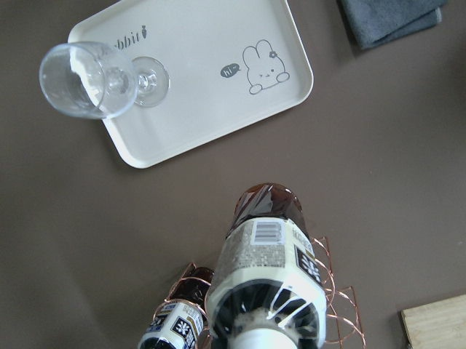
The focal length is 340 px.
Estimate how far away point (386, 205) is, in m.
0.50
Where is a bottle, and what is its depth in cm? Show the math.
Position in the image: (277, 254)
Endpoints: (217, 266), (316, 266)
Size in pixels = 316 - 217 = 99 px
Real size ≈ 5.7 cm
Distance = focal length × real size / size in pixels = 340 × 5.7 / 99 = 19.6 cm
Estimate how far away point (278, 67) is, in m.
0.47
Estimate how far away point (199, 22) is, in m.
0.46
